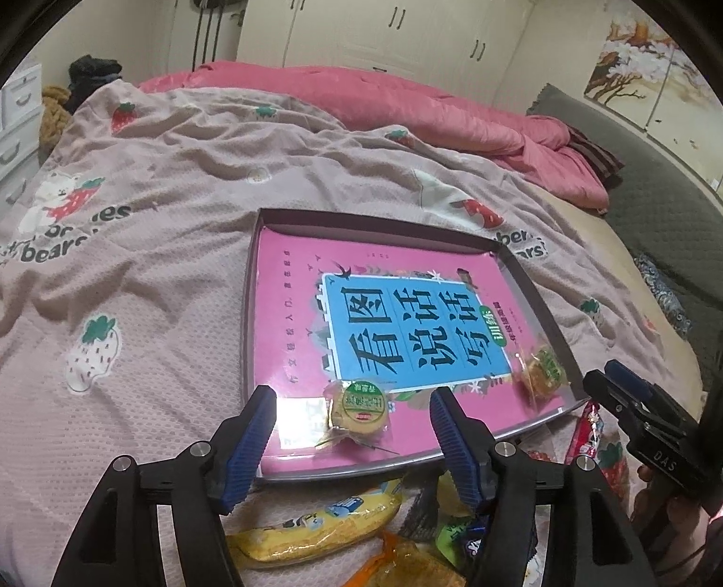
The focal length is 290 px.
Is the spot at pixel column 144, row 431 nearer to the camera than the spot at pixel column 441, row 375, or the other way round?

The spot at pixel column 144, row 431.

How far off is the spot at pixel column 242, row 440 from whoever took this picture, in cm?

Around 7.5 centimeters.

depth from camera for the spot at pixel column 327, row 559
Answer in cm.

Around 11.0 centimeters.

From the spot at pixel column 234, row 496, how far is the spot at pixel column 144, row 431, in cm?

Around 11.6 centimeters.

